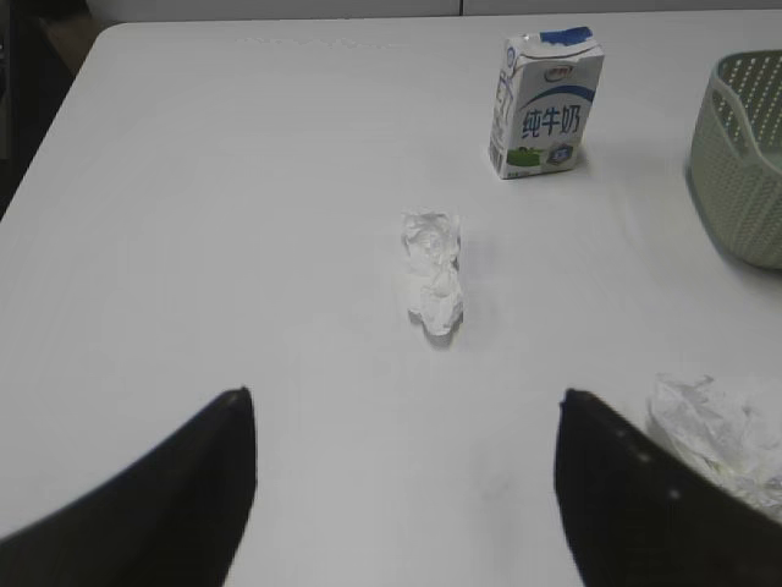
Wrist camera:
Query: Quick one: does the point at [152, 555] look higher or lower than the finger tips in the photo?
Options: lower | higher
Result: lower
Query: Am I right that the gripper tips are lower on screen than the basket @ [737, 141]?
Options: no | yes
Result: yes
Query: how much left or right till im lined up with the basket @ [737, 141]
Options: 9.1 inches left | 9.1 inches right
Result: 9.1 inches right
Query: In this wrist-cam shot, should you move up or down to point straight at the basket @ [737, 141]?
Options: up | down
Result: up
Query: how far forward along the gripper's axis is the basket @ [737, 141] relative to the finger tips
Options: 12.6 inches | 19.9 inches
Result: 12.6 inches
